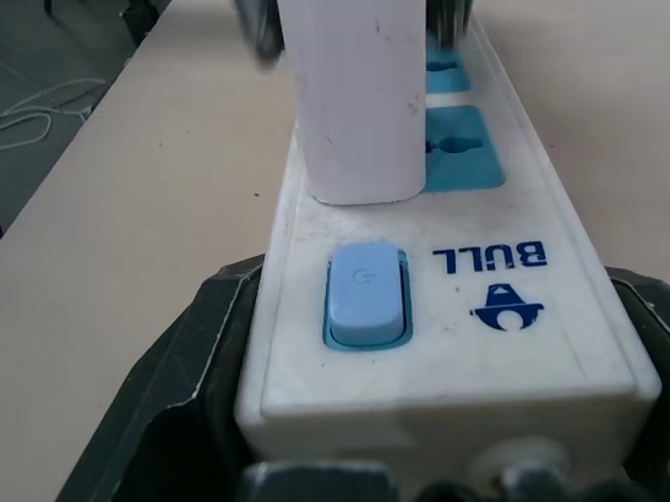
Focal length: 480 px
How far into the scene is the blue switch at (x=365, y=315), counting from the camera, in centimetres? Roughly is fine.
Its depth is about 7cm.
